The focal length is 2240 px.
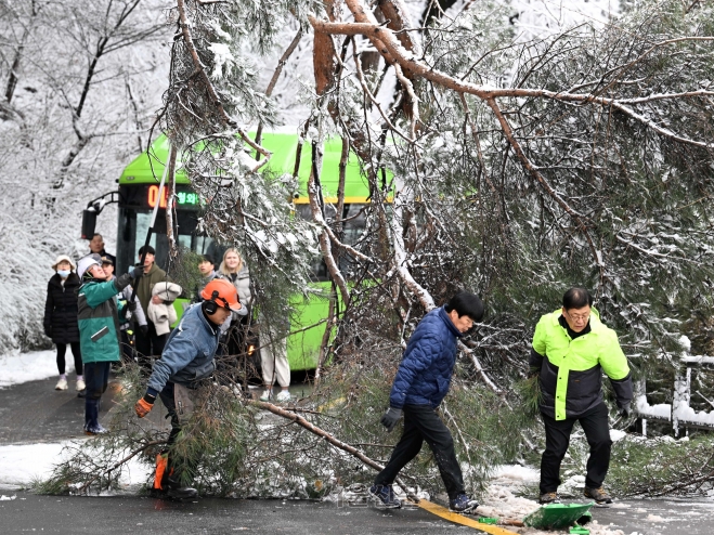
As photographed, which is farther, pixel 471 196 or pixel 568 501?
pixel 471 196

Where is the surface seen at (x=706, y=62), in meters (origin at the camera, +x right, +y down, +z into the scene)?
(2.89, -1.70, 18.52)

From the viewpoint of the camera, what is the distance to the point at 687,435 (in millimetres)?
20517

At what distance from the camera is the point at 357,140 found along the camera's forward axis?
20.8 m

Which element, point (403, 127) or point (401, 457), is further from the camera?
point (403, 127)

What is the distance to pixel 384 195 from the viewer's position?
19.9 metres

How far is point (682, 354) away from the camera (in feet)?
65.0

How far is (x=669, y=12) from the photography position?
64.4 ft

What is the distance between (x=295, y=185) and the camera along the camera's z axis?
62.1ft

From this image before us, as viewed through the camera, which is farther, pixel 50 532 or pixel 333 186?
pixel 333 186

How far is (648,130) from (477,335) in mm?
2585

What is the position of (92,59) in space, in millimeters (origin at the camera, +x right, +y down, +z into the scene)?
(-4874, -3845, 41368)

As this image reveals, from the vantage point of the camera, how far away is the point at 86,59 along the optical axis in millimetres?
42370

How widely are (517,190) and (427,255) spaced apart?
105 centimetres

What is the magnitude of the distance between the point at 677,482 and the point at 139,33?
26.3m

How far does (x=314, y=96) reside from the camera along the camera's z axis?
64.8ft

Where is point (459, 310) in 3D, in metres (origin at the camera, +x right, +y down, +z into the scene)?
(0.66, 0.28, 14.41)

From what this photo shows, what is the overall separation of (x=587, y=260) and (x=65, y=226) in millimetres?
22969

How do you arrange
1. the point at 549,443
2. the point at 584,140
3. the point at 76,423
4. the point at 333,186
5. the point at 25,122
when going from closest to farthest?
the point at 549,443 → the point at 584,140 → the point at 76,423 → the point at 333,186 → the point at 25,122

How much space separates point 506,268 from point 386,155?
2070mm

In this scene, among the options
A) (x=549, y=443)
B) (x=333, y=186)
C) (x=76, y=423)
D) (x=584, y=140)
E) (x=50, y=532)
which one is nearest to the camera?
(x=50, y=532)

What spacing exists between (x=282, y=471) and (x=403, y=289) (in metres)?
3.73

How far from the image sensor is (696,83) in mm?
18332
